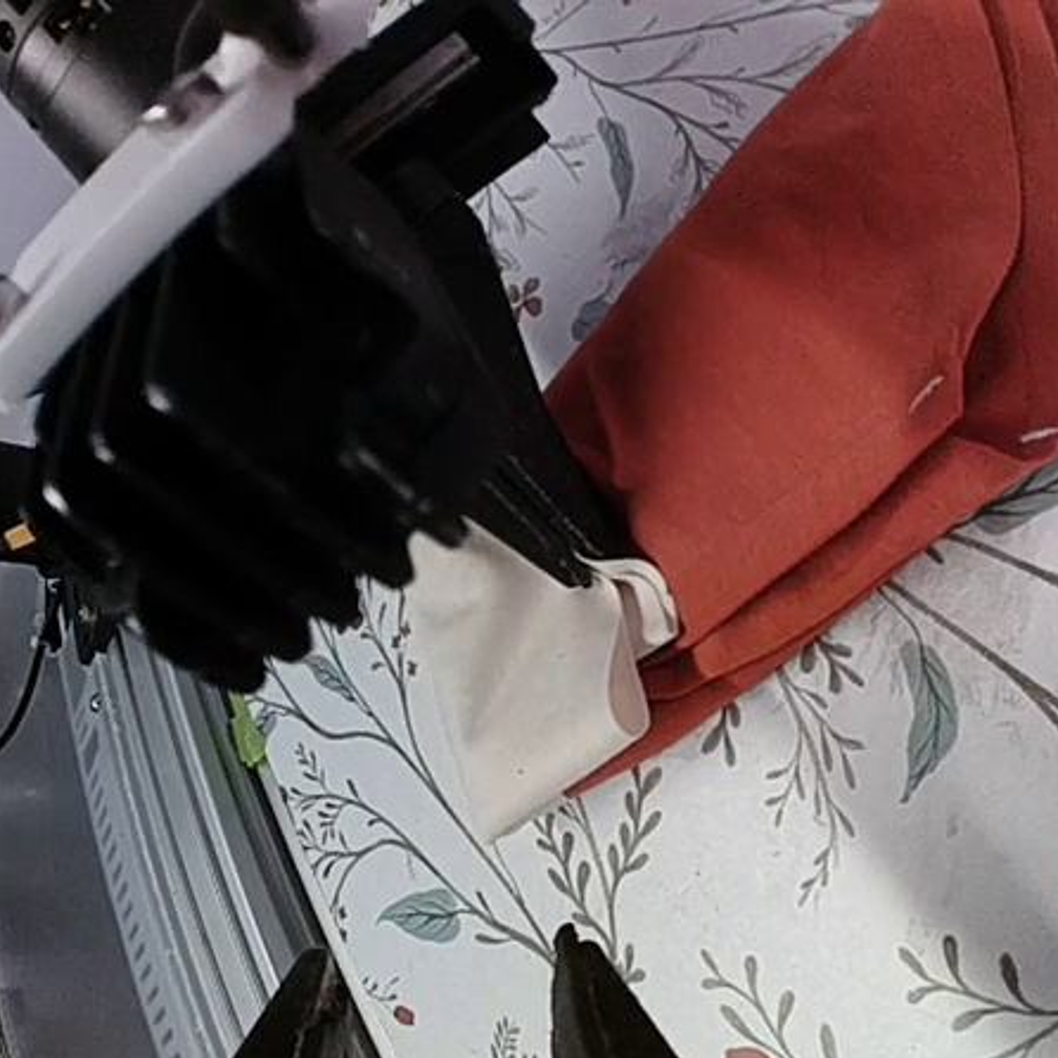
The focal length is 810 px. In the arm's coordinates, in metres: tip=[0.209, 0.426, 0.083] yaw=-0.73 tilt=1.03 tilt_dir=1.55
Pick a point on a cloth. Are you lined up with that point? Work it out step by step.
Cloth: at (878, 321)
Spot straight below the gripper: (729, 895)
Error right in the image ~ 0.051 m
Error up in the image ~ 0.095 m
Image right, in the arm's axes = (cos(yaw), sin(yaw)) = (cos(-0.73), sin(-0.73)) = (0.745, -0.667)
Image up, in the arm's axes = (-sin(yaw), cos(yaw)) = (0.667, 0.745)
Move = error right * image right + error up * image up = 0.051 * (0.745, -0.667) + 0.095 * (0.667, 0.745) = (0.101, 0.037) m
Target = tip + move = (0.209, 0.426) + (0.101, 0.037) = (0.310, 0.463) m
Length of the move = sqrt(0.101**2 + 0.037**2) = 0.108 m
Lined up (within 0.02 m)? 0.108 >= 0.02, so no
